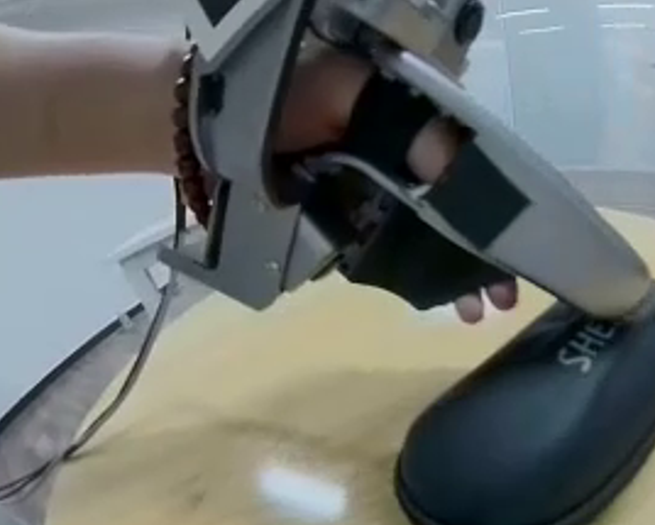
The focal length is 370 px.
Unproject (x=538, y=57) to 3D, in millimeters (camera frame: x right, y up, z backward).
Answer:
(2105, 2457, -3720)

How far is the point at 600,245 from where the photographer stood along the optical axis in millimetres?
85

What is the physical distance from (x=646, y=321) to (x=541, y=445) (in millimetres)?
59

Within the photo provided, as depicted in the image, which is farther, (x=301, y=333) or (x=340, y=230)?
(x=301, y=333)

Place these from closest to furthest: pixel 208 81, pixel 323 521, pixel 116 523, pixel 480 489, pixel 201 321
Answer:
pixel 480 489 → pixel 208 81 → pixel 323 521 → pixel 116 523 → pixel 201 321

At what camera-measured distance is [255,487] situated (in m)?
0.165

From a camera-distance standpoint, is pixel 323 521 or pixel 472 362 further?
pixel 472 362

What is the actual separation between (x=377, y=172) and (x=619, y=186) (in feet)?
13.107

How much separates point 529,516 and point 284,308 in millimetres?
300

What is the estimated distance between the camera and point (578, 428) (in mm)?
73

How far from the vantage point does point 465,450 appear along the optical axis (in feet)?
0.281

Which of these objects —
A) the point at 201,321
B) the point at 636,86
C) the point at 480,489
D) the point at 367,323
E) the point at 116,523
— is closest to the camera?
the point at 480,489

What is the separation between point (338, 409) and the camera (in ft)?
0.651

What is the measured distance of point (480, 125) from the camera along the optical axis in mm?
88

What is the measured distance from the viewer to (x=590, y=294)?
0.091 meters

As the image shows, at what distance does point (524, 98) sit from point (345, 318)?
4694 mm

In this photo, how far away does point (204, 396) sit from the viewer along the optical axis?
261 millimetres

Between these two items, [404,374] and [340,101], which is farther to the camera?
[404,374]

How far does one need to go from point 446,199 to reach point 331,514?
0.434 feet

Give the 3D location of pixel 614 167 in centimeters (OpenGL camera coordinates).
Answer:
(312.2, 135.0, -357.7)

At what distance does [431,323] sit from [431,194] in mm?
166

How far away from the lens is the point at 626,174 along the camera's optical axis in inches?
131.66

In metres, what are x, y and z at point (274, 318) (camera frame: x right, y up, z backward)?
(-0.048, -0.049, -0.342)
